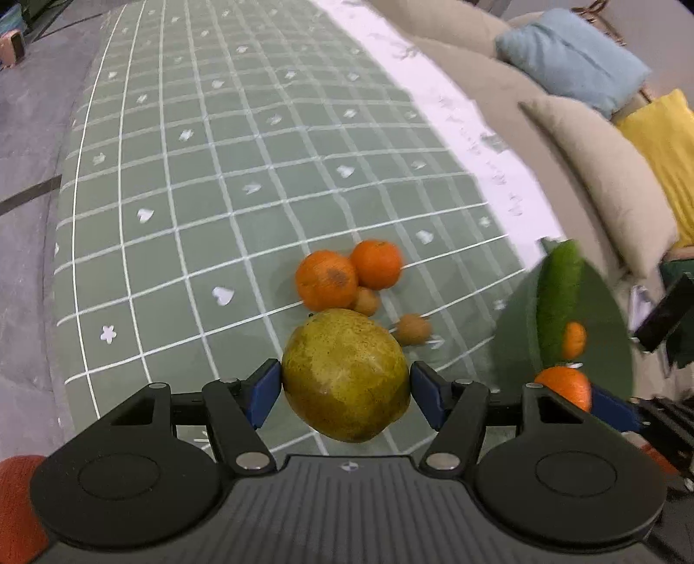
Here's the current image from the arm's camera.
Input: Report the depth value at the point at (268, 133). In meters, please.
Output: About 0.309m from the camera.
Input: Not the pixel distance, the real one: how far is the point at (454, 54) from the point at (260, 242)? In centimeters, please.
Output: Around 70.9cm.
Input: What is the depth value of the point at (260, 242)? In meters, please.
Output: Approximately 0.257m.
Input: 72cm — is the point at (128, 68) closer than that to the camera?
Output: Yes.
